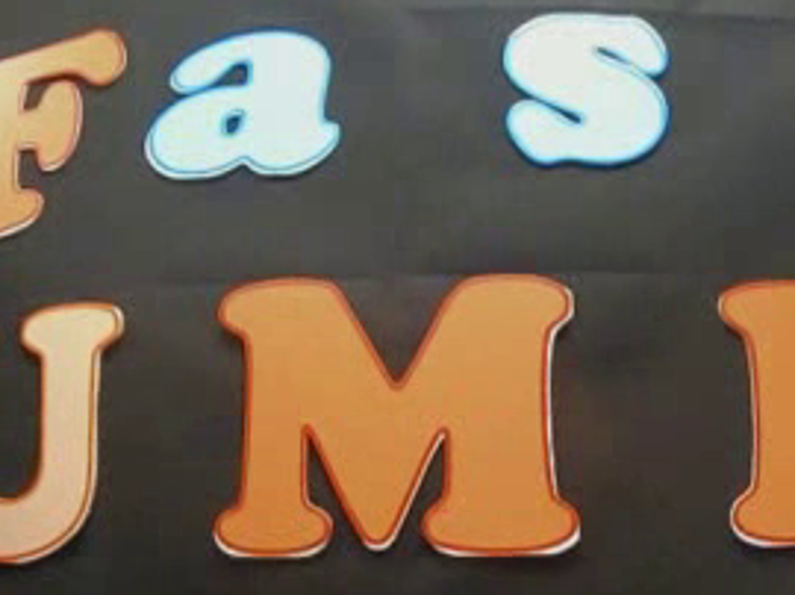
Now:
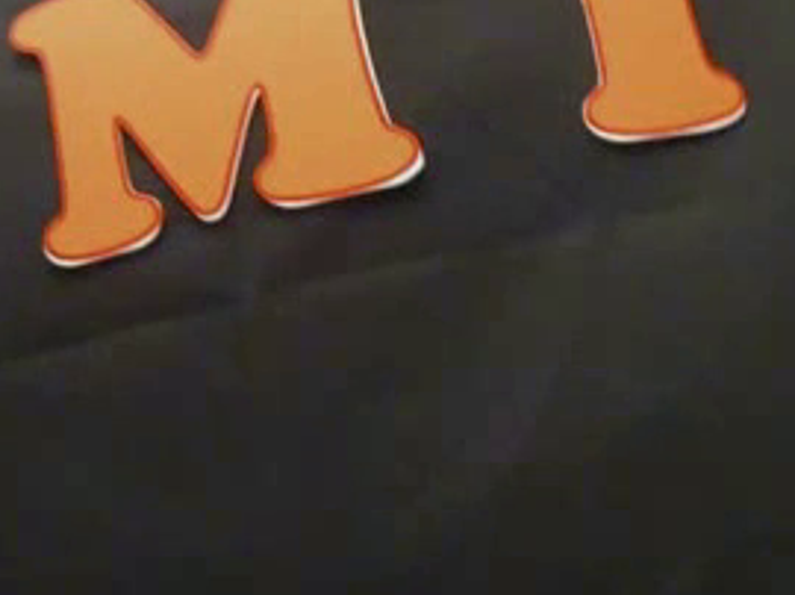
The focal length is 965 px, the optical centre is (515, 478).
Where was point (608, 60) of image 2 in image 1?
[763, 461]
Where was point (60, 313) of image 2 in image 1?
[216, 592]
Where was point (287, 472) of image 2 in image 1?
out of view
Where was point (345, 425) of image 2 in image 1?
out of view
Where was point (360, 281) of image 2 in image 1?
out of view
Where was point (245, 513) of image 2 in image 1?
out of view
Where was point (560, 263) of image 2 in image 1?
out of view
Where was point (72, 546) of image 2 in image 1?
out of view
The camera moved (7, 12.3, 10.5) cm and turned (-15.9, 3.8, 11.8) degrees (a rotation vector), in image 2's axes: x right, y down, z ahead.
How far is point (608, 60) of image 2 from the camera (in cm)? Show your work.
Match in image 1: (763, 461)
Lens distortion: too large to triangulate
Estimated depth: about 88.1 cm
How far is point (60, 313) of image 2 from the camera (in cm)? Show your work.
Match in image 1: (216, 592)
Lens distortion: too large to triangulate
Estimated depth: about 86.5 cm
